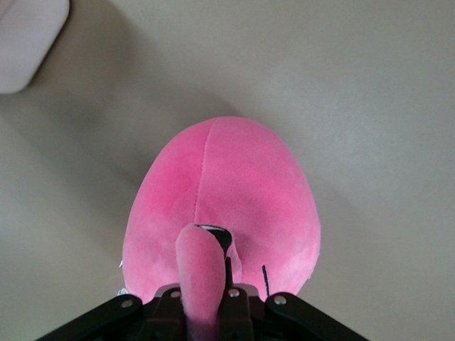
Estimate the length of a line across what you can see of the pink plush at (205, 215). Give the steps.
Real span: about 13.3 cm
Edge pixels: (147, 172), (301, 286)
Span in pixels = sqrt((301 - 147)^2 + (286 - 172)^2) = 192 px
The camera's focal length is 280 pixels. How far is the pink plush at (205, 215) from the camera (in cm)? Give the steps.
Distance from the camera = focal length * real span / span in pixels = 280 * 13.3 / 192 = 19.4 cm
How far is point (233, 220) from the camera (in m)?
0.166
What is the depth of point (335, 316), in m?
0.403
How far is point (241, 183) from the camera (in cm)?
17.8
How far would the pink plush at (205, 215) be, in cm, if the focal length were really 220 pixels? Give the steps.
Distance from the camera = focal length * real span / span in pixels = 220 * 13.3 / 192 = 15.2 cm
